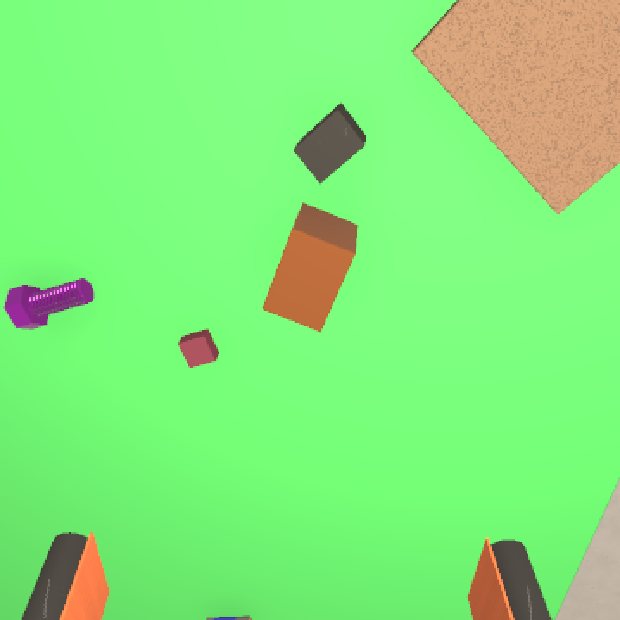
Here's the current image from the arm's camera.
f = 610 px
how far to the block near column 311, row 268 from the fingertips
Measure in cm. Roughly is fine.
~28cm
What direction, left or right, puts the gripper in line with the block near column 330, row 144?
right
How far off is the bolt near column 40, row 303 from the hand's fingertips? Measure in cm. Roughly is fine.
~40cm
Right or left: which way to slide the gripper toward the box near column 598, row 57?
right
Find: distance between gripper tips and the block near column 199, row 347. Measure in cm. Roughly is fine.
~36cm
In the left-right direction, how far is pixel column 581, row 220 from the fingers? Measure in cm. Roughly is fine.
right by 20cm
